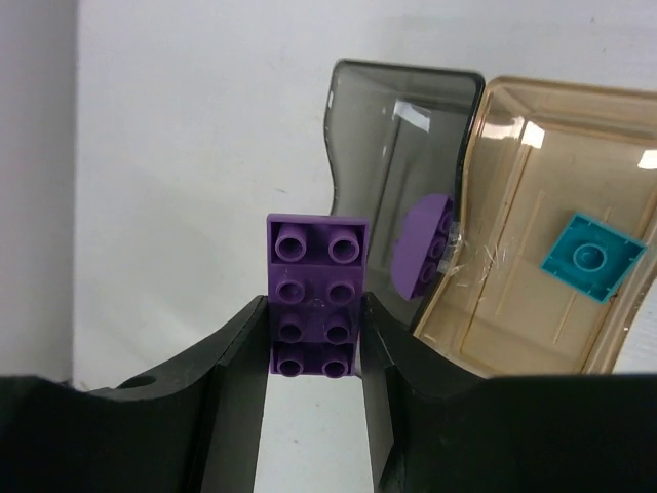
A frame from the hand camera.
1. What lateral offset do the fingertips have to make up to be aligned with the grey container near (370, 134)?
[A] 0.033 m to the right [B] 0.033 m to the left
A
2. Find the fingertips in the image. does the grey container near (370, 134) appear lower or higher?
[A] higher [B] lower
A
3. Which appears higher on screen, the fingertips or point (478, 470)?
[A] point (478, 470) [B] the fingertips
B
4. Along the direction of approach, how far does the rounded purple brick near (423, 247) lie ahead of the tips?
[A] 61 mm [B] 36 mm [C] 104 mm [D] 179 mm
A
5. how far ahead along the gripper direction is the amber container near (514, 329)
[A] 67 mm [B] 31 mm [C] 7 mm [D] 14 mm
B
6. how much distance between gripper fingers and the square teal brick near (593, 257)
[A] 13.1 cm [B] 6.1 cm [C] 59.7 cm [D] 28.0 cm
A
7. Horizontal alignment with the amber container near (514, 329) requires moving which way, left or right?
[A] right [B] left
A
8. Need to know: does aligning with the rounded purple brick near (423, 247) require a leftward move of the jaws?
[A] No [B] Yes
A
